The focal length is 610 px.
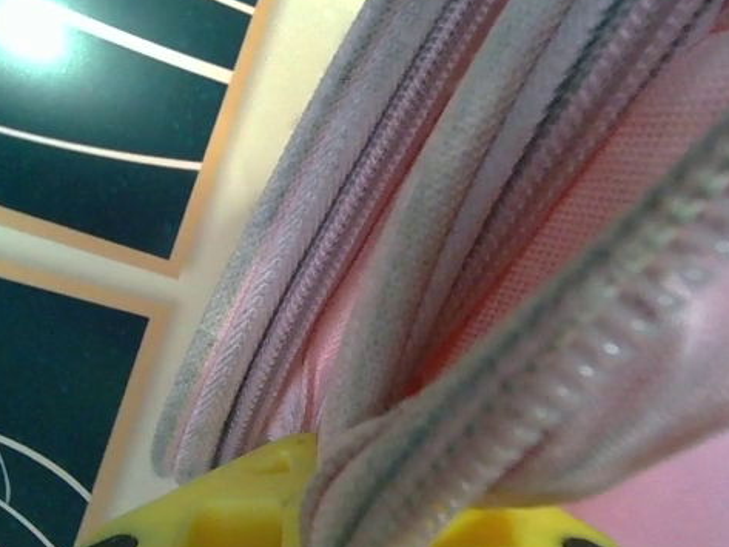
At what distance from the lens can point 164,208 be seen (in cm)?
42.7

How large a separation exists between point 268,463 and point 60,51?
39.1 centimetres

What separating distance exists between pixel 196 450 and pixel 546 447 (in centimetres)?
6.4

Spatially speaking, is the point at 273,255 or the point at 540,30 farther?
the point at 273,255

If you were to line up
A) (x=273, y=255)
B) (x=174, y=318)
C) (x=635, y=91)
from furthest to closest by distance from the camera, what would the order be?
(x=174, y=318), (x=273, y=255), (x=635, y=91)

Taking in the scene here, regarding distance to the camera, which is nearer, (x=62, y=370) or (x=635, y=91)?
(x=635, y=91)

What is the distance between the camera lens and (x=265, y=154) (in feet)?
1.51

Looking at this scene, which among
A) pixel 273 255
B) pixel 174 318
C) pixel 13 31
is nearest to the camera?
pixel 273 255

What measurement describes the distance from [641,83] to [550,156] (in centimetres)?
1.1

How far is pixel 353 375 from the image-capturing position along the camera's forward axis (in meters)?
0.07

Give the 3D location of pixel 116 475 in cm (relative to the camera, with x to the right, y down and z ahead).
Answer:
(-17.6, 14.3, 42.4)

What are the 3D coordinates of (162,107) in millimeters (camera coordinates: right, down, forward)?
(-143, -118, 420)

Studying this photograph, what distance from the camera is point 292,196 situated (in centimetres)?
8.6

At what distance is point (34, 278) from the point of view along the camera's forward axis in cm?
38.6

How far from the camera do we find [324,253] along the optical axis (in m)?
0.09

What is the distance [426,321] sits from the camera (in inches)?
2.86

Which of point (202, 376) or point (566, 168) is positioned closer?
point (566, 168)

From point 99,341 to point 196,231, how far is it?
102mm

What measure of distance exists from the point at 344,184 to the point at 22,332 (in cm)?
37.6

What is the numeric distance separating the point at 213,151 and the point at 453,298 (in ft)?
1.31

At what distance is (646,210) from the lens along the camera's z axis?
0.05 meters

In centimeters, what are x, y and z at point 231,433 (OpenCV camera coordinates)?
(-2.2, 2.7, 10.1)

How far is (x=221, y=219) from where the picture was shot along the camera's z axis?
448 millimetres
